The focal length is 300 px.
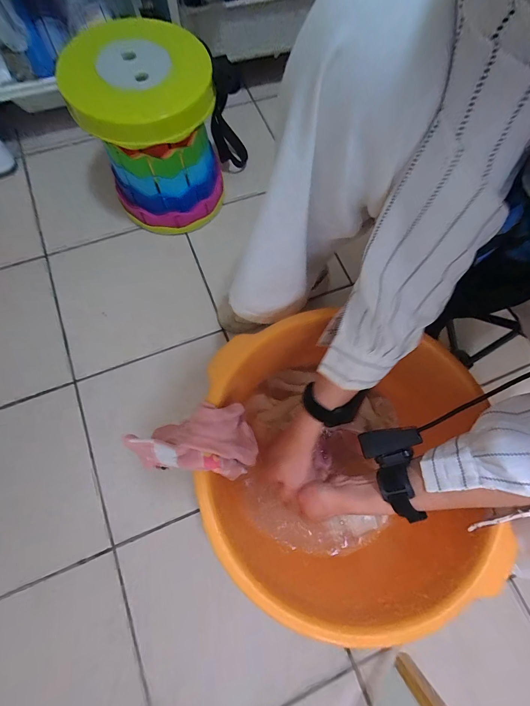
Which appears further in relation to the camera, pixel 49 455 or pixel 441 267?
pixel 49 455

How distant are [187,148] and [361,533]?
0.737 metres

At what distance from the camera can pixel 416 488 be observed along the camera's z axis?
31.8 centimetres

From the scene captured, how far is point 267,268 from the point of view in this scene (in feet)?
1.098

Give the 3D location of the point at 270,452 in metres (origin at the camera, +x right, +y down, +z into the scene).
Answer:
(0.008, 0.140, 0.423)

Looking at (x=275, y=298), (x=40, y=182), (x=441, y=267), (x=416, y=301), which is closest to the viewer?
(x=441, y=267)

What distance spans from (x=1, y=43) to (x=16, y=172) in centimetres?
24.5

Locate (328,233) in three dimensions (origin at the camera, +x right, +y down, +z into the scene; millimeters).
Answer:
(70, -131, 329)

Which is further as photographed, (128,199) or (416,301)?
(128,199)

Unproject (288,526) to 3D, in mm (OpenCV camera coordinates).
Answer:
(35, 267, 463)

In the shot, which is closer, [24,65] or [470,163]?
[470,163]

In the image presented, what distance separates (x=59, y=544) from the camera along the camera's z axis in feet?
1.817

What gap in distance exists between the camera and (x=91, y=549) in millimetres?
547

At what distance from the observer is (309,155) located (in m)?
0.230

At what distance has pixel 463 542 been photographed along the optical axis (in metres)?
0.348

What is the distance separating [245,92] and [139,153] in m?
0.486

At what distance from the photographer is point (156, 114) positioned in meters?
0.458

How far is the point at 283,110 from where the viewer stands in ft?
2.989

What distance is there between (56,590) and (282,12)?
4.171ft

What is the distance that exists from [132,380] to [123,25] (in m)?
0.608

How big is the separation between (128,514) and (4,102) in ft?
3.090

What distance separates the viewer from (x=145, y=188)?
1.983ft

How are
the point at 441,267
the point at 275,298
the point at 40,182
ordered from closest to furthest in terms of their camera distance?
the point at 441,267, the point at 275,298, the point at 40,182
